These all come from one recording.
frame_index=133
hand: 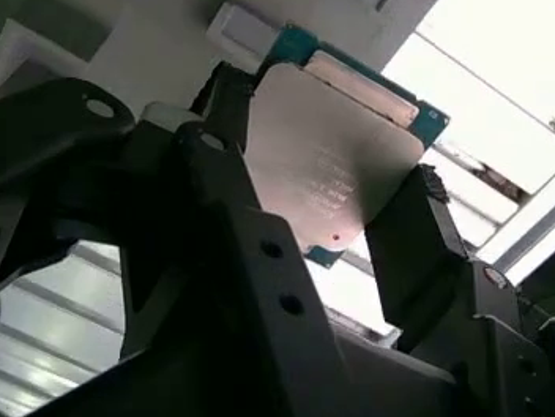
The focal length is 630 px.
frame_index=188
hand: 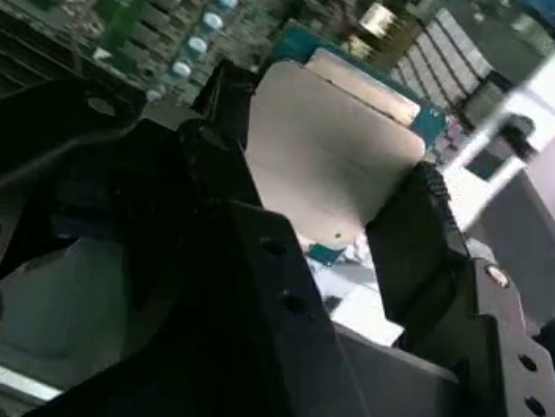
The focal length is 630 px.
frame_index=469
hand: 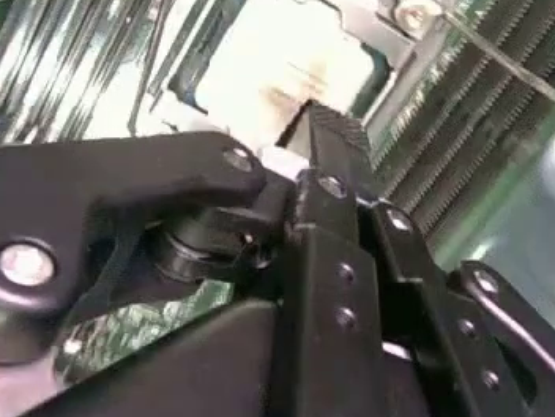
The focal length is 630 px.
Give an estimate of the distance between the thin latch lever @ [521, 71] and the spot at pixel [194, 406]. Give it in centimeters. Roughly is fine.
17 cm
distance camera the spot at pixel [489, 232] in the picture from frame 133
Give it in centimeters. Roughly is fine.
32 cm
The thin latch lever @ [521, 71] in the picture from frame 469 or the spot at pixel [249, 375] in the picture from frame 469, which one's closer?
The spot at pixel [249, 375] in the picture from frame 469
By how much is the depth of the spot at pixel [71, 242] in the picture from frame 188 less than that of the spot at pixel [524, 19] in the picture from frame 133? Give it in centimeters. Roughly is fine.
16 cm
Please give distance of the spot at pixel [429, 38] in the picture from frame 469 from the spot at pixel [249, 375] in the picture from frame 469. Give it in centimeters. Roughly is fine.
14 cm
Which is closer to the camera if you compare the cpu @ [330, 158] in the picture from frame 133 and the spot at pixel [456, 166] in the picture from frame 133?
The cpu @ [330, 158] in the picture from frame 133
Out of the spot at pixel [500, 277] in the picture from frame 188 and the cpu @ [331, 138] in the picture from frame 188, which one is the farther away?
The cpu @ [331, 138] in the picture from frame 188
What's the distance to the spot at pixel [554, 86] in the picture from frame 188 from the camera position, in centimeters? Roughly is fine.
15 cm
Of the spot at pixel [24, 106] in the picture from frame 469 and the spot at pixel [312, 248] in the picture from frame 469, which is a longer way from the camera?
The spot at pixel [24, 106] in the picture from frame 469
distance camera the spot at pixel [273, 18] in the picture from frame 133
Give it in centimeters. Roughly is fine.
26 cm
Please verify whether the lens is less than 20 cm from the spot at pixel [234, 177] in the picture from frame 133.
Yes
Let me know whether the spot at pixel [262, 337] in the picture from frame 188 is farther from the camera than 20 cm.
No
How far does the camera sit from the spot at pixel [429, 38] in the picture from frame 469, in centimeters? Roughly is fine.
19 cm
